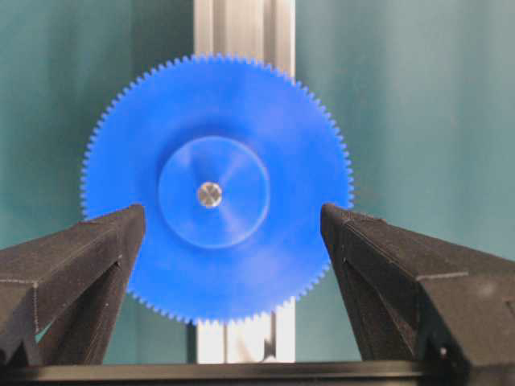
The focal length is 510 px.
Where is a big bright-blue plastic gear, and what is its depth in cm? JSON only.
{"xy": [229, 122], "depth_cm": 27.4}
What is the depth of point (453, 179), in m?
0.325
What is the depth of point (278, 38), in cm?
30.1
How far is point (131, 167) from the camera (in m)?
0.276
